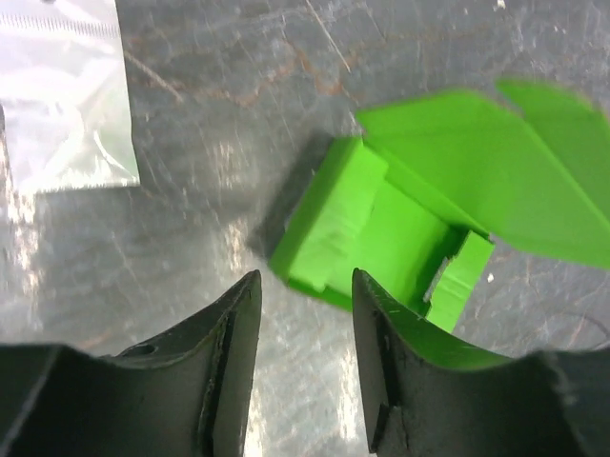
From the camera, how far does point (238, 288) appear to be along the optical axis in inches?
4.77

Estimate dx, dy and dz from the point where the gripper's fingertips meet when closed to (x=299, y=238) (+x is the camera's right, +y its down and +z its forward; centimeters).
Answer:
(-0.3, -1.5, 3.4)

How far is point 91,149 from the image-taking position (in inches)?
5.93

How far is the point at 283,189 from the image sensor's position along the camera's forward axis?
0.20 m

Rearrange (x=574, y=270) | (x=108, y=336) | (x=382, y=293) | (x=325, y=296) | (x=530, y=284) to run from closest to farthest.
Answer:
(x=382, y=293) < (x=108, y=336) < (x=325, y=296) < (x=530, y=284) < (x=574, y=270)

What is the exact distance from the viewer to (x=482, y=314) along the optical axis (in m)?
0.32

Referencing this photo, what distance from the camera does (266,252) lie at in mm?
205

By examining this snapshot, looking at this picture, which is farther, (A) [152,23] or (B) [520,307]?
(B) [520,307]

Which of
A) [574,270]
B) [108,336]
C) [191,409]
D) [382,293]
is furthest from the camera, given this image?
[574,270]

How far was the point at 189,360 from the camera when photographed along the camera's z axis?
6.4cm

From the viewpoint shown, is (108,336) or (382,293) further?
(108,336)

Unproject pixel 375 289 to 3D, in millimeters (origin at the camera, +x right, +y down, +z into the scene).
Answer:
(21, 20, 120)

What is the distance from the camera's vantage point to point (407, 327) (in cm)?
8.9

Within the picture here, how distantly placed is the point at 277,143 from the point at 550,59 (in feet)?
0.74

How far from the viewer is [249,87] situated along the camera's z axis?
175mm

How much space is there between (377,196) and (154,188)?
0.411 ft

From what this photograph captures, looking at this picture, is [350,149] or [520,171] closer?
[520,171]

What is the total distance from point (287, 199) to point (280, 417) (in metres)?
0.15

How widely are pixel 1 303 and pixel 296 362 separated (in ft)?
0.51

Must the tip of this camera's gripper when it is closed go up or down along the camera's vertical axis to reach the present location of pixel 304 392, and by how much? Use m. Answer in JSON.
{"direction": "down", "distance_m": 0.090}

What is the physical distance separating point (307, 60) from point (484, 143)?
95 mm

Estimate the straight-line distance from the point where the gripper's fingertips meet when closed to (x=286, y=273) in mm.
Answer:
32

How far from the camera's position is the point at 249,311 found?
11.3 centimetres

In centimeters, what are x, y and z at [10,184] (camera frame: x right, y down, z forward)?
(-11.5, -1.7, 14.2)

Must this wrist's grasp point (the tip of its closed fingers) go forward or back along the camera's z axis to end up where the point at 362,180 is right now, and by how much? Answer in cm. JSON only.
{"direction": "forward", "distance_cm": 3.5}

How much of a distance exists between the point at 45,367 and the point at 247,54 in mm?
166

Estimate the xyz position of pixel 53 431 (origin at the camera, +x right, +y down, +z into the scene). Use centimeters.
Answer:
(-2.5, 1.9, 3.5)
